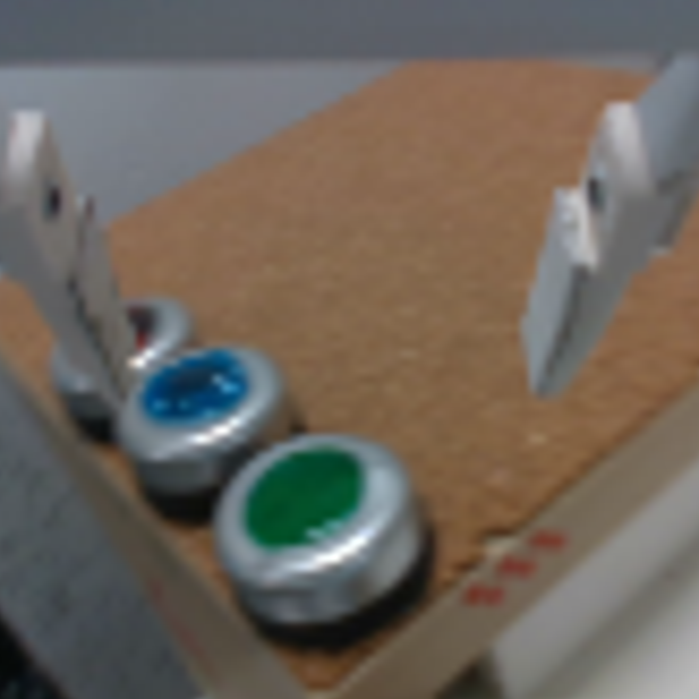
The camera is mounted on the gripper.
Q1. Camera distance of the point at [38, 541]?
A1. ~126.7 centimetres

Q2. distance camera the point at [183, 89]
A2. ~117.1 centimetres

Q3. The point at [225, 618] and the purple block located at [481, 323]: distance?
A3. not visible

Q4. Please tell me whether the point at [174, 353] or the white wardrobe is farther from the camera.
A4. white wardrobe not found

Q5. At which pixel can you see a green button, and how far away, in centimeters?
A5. [311, 515], 28.4 centimetres

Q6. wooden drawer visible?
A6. no

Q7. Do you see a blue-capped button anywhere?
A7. yes

